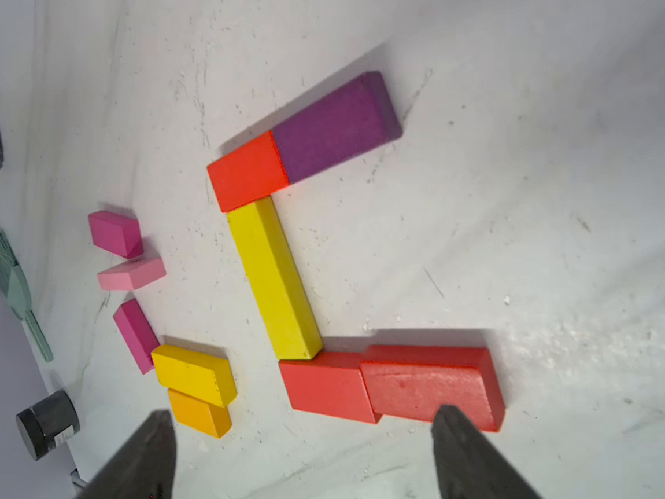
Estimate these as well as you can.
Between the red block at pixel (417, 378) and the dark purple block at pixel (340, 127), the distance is 4 inches.
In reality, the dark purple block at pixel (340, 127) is 1 inch wide.
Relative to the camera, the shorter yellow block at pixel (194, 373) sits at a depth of 12 inches.
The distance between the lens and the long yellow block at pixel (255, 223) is 9 inches.
